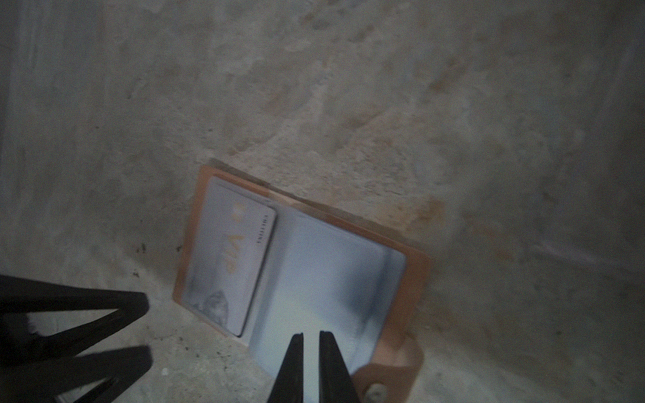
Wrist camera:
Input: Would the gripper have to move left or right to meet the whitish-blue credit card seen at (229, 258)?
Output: Left.
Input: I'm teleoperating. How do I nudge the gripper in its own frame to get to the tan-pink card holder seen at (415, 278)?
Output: Right: 6 centimetres, then up: 1 centimetre, then forward: 3 centimetres.
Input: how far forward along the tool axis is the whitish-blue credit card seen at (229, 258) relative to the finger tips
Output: 7 centimetres.
